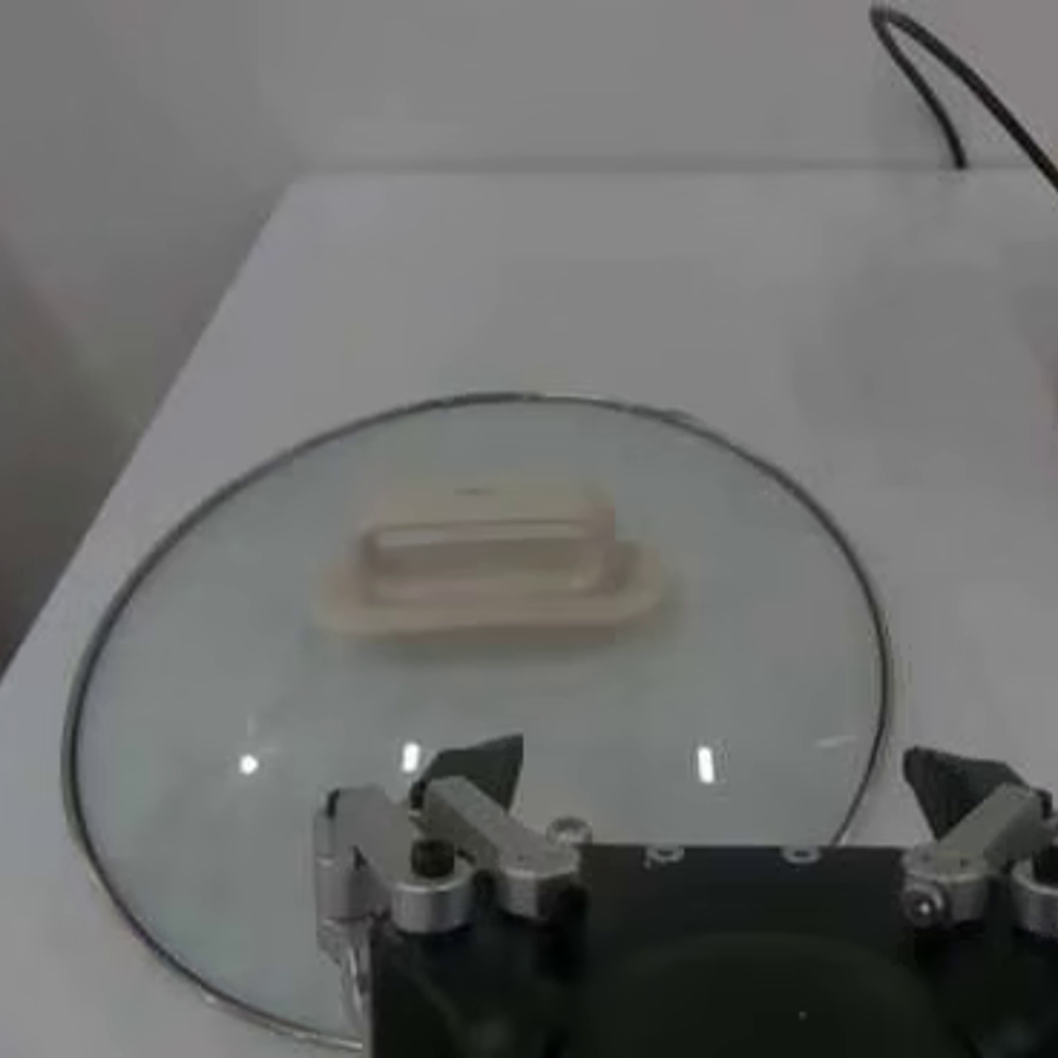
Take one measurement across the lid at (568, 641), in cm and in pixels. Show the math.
Actual span: about 28.8 cm
Edge pixels: (77, 839), (837, 533)
Apparent span = sqrt((837 - 77)^2 + (839 - 533)^2) = 819 px
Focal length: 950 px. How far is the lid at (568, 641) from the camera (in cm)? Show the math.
Distance = focal length * actual span / apparent span = 950 * 28.8 / 819 = 33.4 cm
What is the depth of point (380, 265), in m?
0.55
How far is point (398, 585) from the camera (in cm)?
32.0
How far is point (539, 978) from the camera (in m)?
0.13
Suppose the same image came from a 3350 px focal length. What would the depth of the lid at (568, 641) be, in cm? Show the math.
Distance = focal length * actual span / apparent span = 3350 * 28.8 / 819 = 117.8 cm
